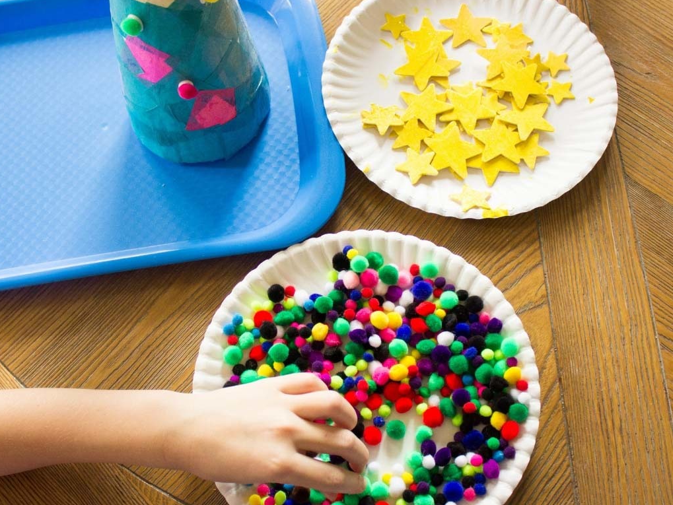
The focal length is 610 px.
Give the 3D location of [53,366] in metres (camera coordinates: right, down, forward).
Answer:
(-0.24, 0.10, 0.52)

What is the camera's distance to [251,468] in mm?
405

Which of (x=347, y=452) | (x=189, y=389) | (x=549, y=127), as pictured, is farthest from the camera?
(x=549, y=127)

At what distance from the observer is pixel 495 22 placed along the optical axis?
653mm

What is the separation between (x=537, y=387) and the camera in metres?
0.48

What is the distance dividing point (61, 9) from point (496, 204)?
1.71 ft

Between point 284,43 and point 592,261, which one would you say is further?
point 284,43

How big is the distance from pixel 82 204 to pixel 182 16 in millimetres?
232

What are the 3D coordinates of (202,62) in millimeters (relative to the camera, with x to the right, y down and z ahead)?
(-109, -155, 496)

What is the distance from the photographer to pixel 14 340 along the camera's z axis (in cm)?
53

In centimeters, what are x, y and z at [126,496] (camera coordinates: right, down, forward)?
(-16, 19, 46)

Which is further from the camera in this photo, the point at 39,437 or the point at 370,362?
the point at 370,362

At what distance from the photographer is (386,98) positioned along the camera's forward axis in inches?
24.7

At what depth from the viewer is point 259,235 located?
1.82 ft

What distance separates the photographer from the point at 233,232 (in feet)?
1.89

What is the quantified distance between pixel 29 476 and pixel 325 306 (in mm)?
264

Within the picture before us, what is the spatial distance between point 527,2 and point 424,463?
0.49 metres

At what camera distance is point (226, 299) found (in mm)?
519

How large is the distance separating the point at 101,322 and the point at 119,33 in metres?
0.25

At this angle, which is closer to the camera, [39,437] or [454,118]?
[39,437]

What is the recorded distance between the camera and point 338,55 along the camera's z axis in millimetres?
630

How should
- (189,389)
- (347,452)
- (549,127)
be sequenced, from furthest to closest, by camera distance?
(549,127) → (189,389) → (347,452)

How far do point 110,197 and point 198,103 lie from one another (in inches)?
5.6
